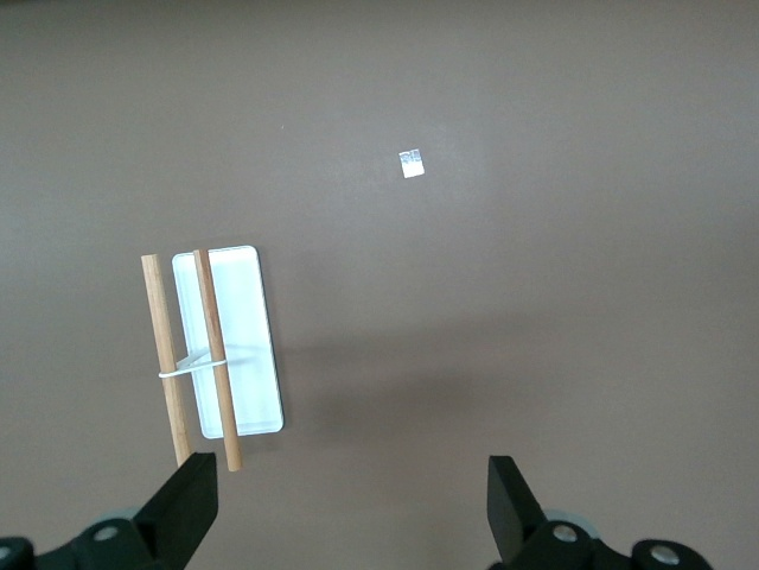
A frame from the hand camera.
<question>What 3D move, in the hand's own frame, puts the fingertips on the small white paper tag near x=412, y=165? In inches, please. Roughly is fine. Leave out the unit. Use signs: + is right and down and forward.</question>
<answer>[2, -7, 16]</answer>
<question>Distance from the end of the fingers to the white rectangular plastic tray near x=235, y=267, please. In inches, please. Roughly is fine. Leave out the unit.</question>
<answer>18</answer>
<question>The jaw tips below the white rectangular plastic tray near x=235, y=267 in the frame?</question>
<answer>yes</answer>
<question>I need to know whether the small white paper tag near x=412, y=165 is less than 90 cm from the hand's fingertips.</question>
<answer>yes</answer>
